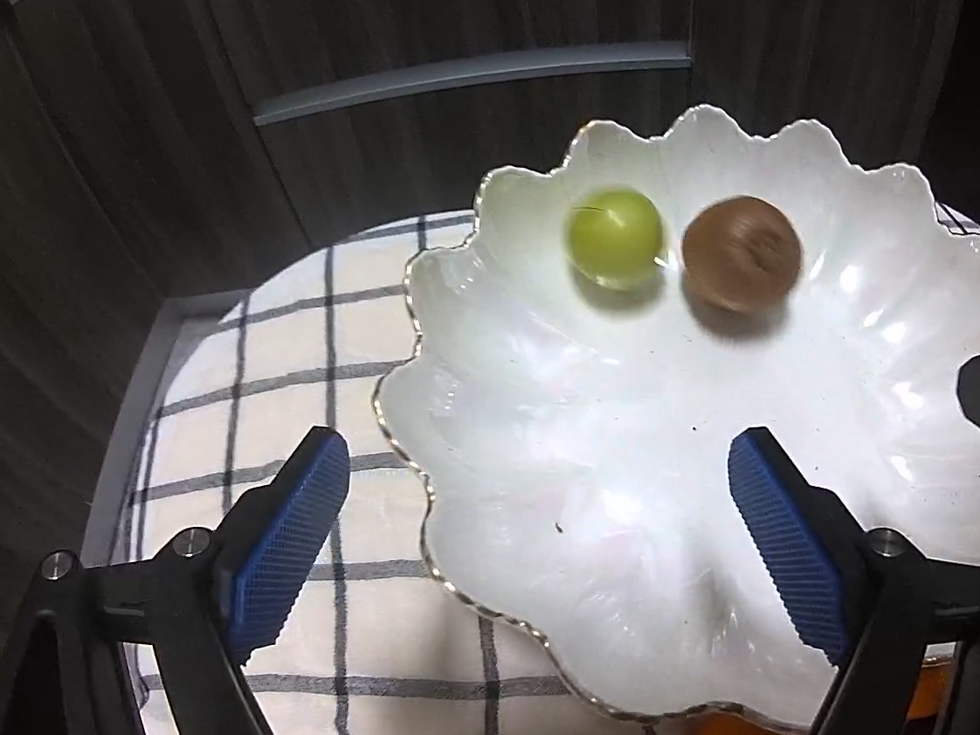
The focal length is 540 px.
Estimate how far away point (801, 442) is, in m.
0.22
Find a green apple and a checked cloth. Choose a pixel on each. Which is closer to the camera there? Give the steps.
Green apple: pixel (614, 237), depth: about 23.8 cm
Checked cloth: pixel (240, 394), depth: about 26.6 cm
Compare the depths: 23.8 < 26.6
Answer: green apple
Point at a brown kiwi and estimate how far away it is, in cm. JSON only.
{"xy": [738, 254], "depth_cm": 22.6}
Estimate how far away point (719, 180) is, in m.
0.28
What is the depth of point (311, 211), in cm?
77.3
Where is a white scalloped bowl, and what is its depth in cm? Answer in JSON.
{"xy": [511, 508], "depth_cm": 19.6}
